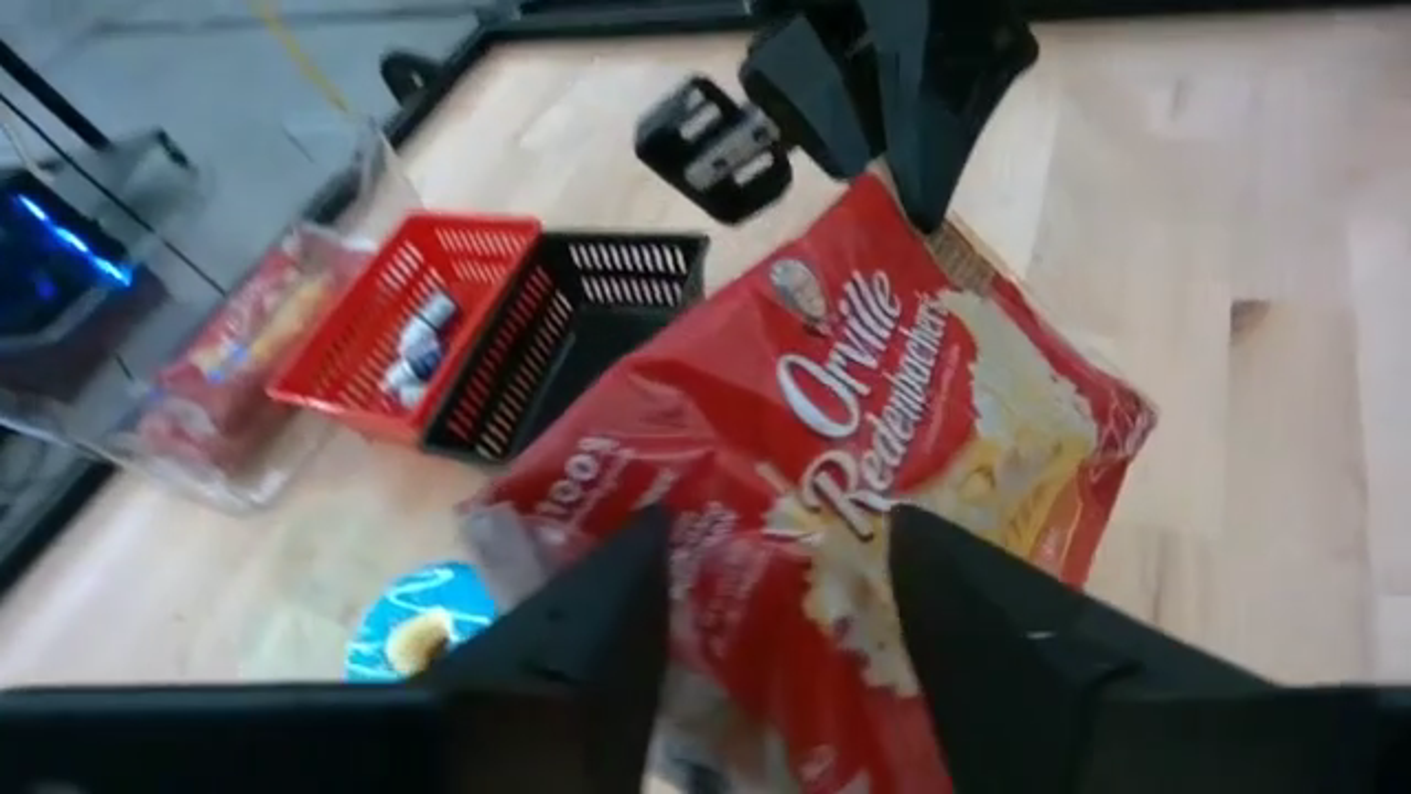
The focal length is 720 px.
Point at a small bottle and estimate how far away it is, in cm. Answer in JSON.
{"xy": [433, 316], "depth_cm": 46.6}
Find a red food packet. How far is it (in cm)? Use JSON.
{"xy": [905, 404], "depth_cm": 14.2}
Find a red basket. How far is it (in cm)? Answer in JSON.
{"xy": [453, 254], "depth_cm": 48.3}
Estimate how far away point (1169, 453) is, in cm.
31.1
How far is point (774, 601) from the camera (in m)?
0.110
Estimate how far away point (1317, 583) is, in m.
0.269
